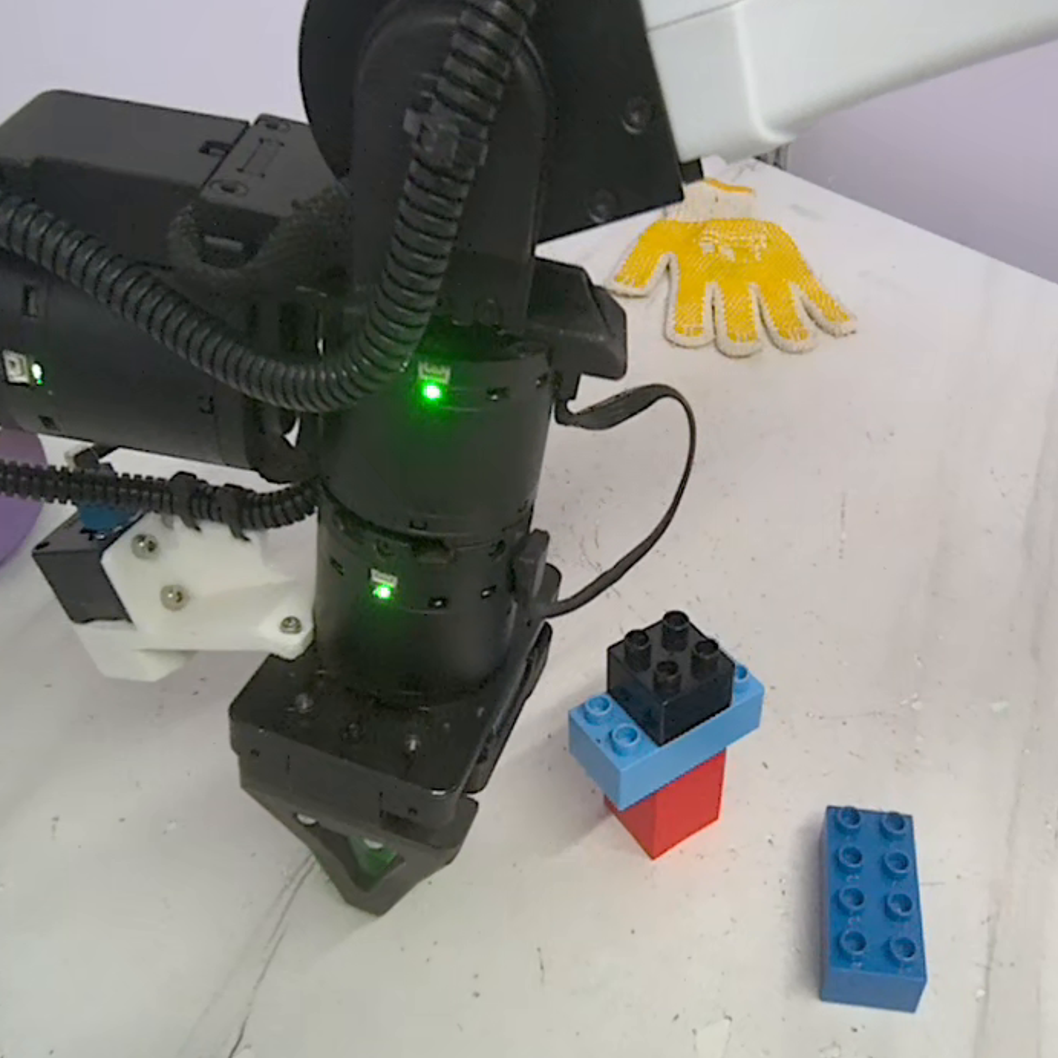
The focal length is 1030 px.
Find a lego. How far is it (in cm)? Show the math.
Position in the image: (868, 841)
Edge pixels: (873, 1006), (877, 811)
Apparent span = √((877 − 873)² + (1006 − 811)²) = 195 px
Physical span ≈ 6.6 cm
Depth = focal length × physical span / apparent span = 1030 × 6.6 / 195 = 34.9 cm
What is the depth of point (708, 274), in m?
0.733
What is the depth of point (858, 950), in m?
0.342
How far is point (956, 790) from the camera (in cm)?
41.9
